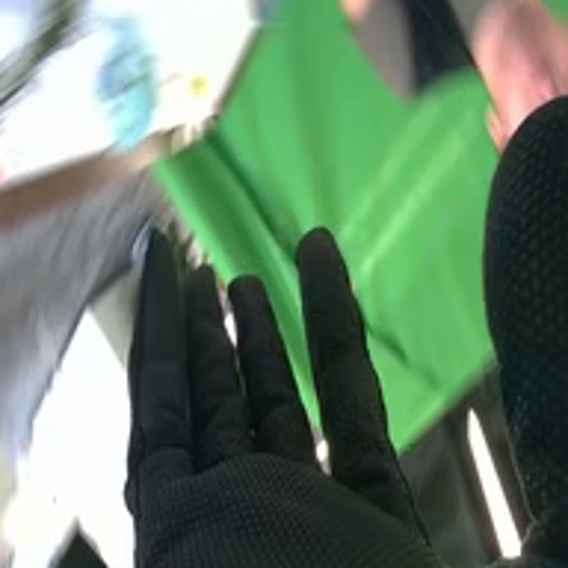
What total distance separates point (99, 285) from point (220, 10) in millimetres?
2937

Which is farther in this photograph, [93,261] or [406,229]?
[93,261]

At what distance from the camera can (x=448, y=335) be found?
142.4 cm

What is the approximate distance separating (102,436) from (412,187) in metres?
2.702

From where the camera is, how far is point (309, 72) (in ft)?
4.396

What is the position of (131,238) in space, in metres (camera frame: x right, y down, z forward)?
(-1.409, -0.238, 3.021)

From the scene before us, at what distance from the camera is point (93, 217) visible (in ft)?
7.045

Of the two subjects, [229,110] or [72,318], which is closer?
[229,110]

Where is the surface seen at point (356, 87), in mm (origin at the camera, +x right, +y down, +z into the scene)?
(278, -429, 1319)

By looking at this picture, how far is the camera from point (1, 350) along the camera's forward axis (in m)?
1.845

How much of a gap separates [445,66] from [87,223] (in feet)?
6.897

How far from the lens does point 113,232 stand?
2.571 metres

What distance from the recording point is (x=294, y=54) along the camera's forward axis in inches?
52.63

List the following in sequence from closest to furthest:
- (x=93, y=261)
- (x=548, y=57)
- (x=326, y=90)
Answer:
(x=548, y=57) → (x=326, y=90) → (x=93, y=261)

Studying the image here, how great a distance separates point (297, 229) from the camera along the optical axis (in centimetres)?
147.1

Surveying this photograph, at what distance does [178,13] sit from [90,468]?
320.6 centimetres

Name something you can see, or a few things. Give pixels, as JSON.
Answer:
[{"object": "blurred blue flower", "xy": [125, 81]}]

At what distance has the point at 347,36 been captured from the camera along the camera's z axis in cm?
129.0
